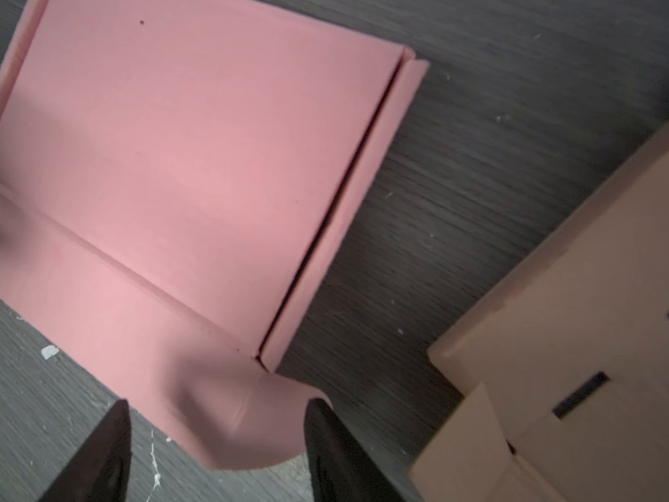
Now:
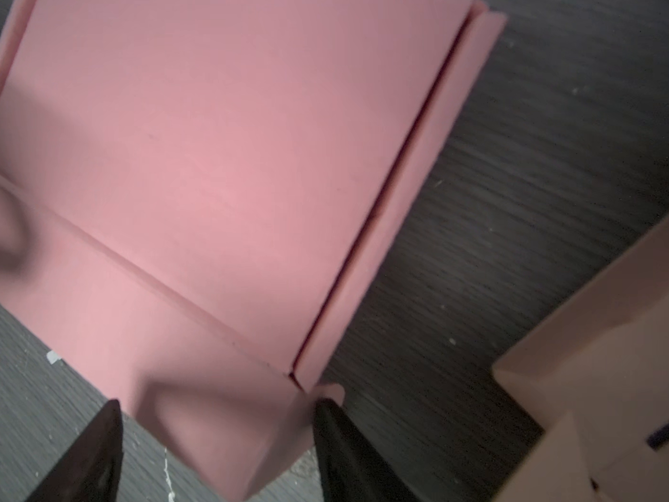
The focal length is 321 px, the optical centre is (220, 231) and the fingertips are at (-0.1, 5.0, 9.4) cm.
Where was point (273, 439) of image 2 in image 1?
[243, 413]
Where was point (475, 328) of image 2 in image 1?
[418, 319]
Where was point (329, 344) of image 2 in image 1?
[289, 330]
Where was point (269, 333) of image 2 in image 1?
[240, 324]
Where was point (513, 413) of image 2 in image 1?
[448, 390]
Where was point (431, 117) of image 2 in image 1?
[371, 144]
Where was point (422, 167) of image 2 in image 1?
[362, 185]
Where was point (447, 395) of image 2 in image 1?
[396, 378]
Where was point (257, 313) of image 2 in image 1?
[229, 306]
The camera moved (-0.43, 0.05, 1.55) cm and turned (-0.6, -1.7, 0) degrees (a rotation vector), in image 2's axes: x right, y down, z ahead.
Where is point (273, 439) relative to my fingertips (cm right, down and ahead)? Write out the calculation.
Match in image 1: (243, 413)
Lens distortion: small
With the camera's turn undone = (243, 413) rotated by (0.6, 1.7, 0) degrees = (252, 409)
Parallax in y = 409 - 439 = -30 px
Pixels from centre = 409 - 231 = 178 px
Depth = (focal length · move down - pixels from centre · move ahead) / parallax = (321 · 0.05 - 178 · 1.55) / (-30) = (16.05 - 275.9) / (-30) = -259.85 / (-30) = 8.7 cm
Right of the camera ≈ 1.5 cm
Down from the camera ≈ 5.3 cm
Offset = (right, down, depth) - fingertips = (1.5, 5.3, 8.7) - (-0.1, 5.0, 9.4) = (1.6, 0.3, -0.7) cm
Is that point where the fingertips would close? yes
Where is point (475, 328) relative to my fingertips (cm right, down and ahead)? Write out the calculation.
Match in image 1: (418, 319)
Lens distortion: small
With the camera's turn undone = (418, 319) rotated by (0.6, 1.7, 0) degrees = (431, 317)
Parallax in x = 431 - 475 = -44 px
Pixels from centre = 431 - 220 = 211 px
Depth = (focal length · move right - pixels from centre · move ahead) / parallax = (321 · (-0.43) - 211 · 1.55) / (-44) = (-138.03 - 327.05) / (-44) = -465.08 / (-44) = 10.6 cm
Right of the camera ≈ 8.5 cm
Down from the camera ≈ 3.0 cm
Offset = (right, down, depth) - fingertips = (8.5, 3.0, 10.6) - (-0.1, 5.0, 9.4) = (8.6, -2.0, 1.2) cm
Is that point where the fingertips would close? no
